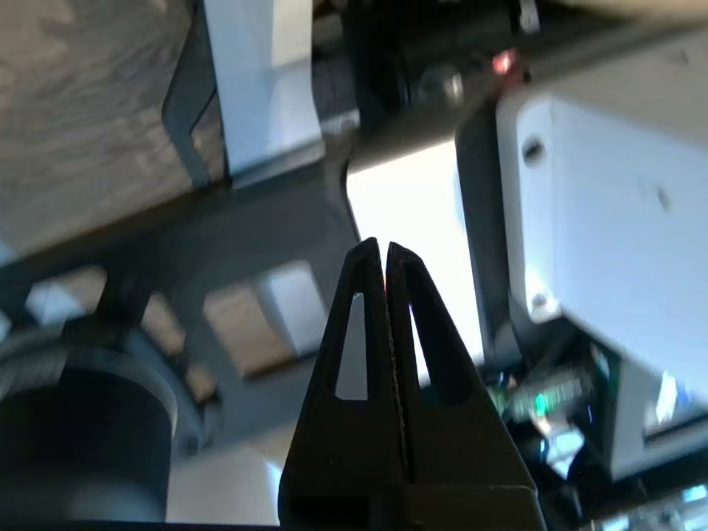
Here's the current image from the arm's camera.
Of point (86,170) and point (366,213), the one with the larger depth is point (86,170).
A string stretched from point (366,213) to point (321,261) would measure 0.033 m.
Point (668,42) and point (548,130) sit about 0.068 m from each other.
